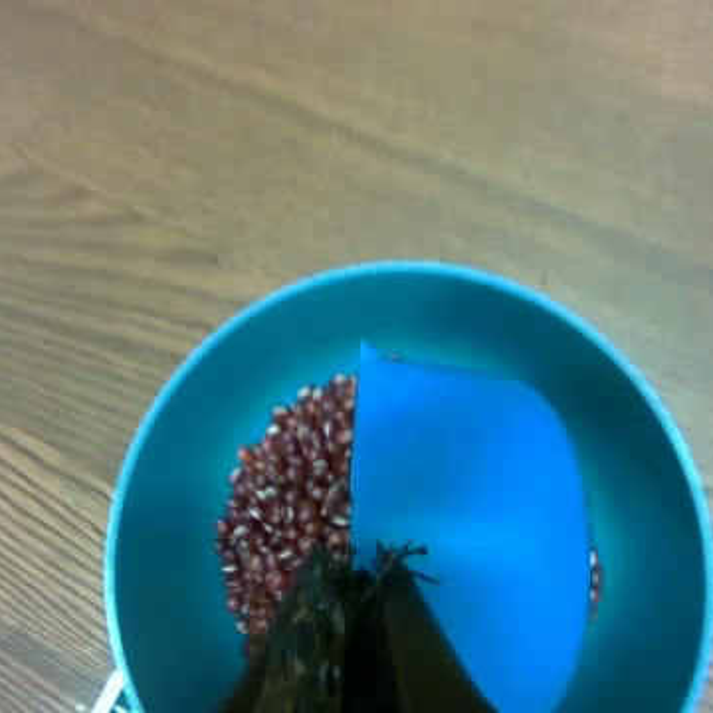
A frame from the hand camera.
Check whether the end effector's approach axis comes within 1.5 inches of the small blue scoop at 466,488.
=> yep
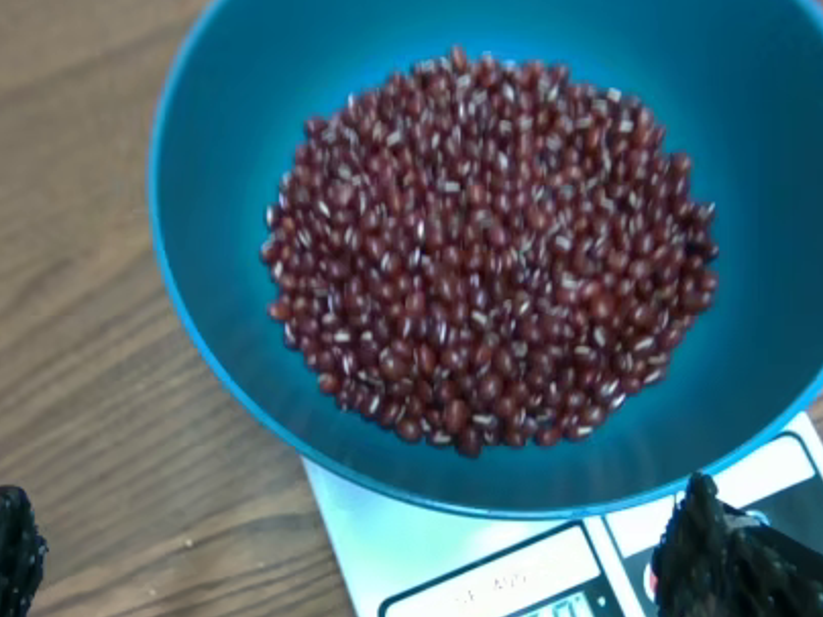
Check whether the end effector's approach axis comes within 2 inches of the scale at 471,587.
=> nope
